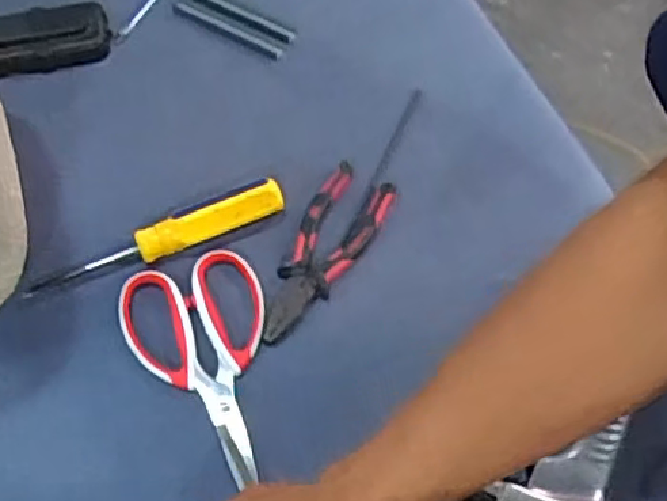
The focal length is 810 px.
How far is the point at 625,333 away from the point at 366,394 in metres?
0.232

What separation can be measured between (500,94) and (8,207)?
40.7cm

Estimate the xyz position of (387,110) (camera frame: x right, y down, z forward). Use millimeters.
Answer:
(41, -110, 667)

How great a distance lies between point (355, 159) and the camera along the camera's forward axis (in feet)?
2.094

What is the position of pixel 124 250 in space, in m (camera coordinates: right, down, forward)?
(-0.156, 0.000, 0.592)

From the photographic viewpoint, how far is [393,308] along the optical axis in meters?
0.592

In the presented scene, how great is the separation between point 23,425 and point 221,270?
0.180m

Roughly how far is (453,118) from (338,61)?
0.346 feet

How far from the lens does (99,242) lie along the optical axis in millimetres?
594

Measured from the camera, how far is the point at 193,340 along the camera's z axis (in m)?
0.567

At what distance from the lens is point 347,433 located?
558 mm

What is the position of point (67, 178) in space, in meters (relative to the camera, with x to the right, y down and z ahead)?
(-0.204, -0.055, 0.609)

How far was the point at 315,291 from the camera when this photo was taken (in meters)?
0.585

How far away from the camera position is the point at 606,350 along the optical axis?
37.4 centimetres

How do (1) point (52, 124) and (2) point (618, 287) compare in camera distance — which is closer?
(2) point (618, 287)

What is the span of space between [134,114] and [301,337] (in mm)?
234

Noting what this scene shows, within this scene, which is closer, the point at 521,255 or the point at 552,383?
the point at 552,383

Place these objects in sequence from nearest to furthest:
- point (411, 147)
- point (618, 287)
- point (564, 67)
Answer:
point (618, 287)
point (411, 147)
point (564, 67)

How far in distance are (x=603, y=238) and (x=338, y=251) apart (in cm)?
25.3

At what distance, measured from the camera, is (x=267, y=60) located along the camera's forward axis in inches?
27.08

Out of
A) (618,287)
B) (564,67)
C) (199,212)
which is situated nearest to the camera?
(618,287)

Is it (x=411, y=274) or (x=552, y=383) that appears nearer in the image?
(x=552, y=383)

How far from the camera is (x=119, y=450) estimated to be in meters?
0.534
